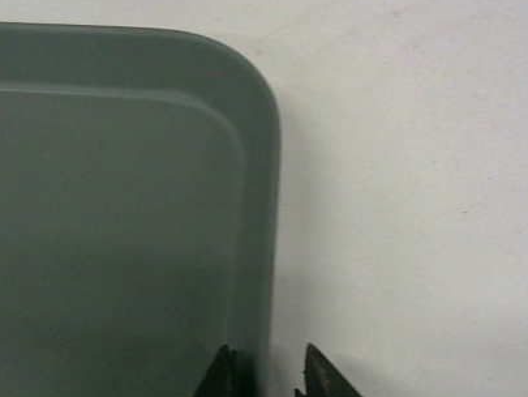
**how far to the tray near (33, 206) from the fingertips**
72 mm

